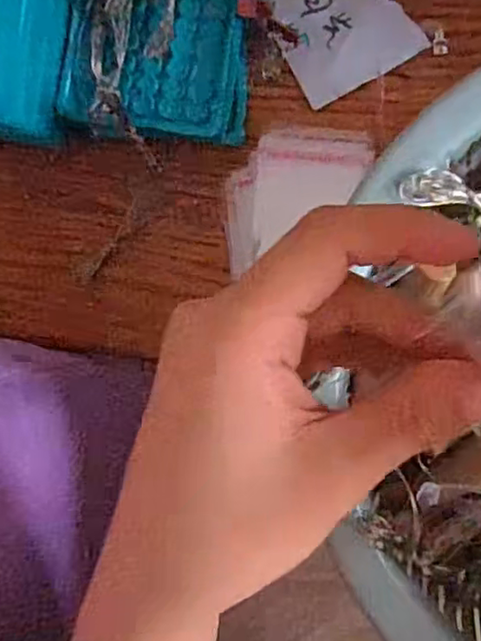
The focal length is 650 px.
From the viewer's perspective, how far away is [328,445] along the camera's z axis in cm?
15.2

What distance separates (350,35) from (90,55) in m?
0.144

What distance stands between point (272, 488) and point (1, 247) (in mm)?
296

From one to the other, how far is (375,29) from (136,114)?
141 mm

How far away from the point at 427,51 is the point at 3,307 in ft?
0.936

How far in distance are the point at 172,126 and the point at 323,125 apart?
0.086 meters

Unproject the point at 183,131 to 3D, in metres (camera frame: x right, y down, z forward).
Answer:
(-0.031, -0.107, 0.365)

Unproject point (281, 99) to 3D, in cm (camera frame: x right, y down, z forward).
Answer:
(2.4, -12.6, 36.5)

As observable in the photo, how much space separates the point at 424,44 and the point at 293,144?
0.089 metres

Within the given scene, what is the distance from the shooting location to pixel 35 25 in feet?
1.093

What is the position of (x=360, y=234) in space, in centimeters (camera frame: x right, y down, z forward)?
(2.8, -2.0, 14.6)

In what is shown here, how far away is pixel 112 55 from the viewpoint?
35.5 centimetres

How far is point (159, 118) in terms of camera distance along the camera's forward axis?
362mm

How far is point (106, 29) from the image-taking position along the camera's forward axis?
351 millimetres

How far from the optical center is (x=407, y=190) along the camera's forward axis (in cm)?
24.5

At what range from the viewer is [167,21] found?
35.1 centimetres

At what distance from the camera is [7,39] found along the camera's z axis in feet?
1.030

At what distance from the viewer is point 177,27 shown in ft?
1.155
